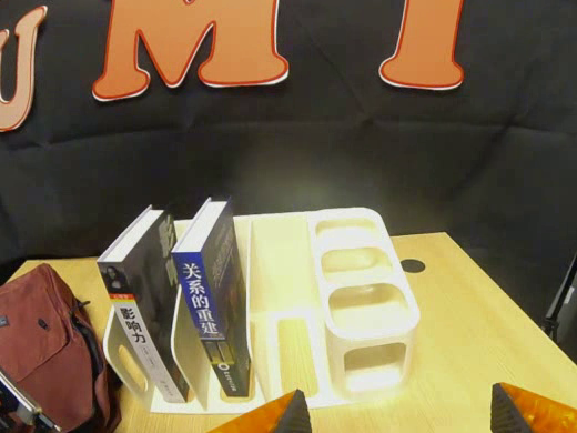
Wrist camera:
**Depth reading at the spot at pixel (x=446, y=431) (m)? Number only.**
0.311

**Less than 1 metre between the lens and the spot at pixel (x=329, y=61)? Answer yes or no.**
Yes.

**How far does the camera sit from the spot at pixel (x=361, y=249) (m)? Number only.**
0.451

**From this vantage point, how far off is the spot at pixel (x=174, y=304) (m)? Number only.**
0.422

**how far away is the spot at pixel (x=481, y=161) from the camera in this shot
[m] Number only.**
0.646

